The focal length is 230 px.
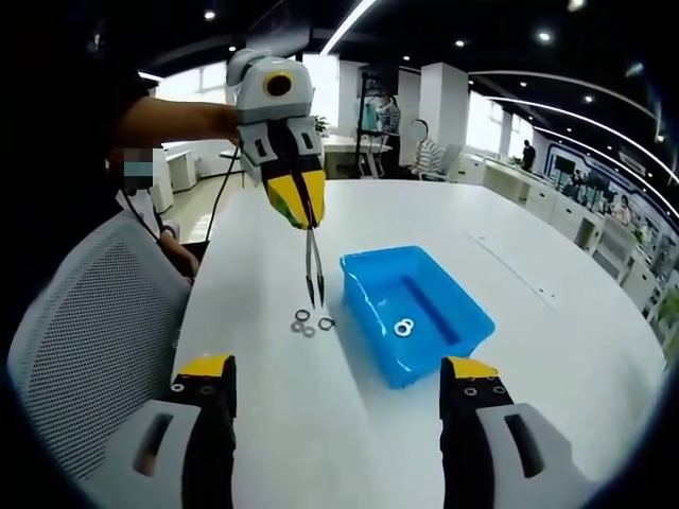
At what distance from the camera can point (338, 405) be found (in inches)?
6.80

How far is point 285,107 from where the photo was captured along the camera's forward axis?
0.181 metres

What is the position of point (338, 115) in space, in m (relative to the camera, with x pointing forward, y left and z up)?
(3.580, 0.040, 2.698)

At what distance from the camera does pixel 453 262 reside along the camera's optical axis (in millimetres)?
375

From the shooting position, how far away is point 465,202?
0.703 metres

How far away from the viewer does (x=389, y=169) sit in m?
2.377

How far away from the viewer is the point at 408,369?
6.10 inches

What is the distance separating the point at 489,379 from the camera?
0.232 feet

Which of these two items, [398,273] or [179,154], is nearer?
[398,273]

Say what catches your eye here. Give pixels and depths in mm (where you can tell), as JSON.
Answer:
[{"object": "tweezers", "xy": [309, 250]}, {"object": "mesh chair", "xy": [90, 339]}, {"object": "washers", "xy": [309, 330], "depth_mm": 246}, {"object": "container", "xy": [445, 302], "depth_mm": 257}]

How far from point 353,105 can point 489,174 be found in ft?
8.930

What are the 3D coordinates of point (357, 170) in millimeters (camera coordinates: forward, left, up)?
(2156, -161, 906)

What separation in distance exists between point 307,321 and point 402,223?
13.53 inches

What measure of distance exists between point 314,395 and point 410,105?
4943mm

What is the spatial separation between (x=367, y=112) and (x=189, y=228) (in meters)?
2.134

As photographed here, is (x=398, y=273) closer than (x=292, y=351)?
No

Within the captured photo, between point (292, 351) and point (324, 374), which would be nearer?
point (324, 374)

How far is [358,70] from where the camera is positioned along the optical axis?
1497mm
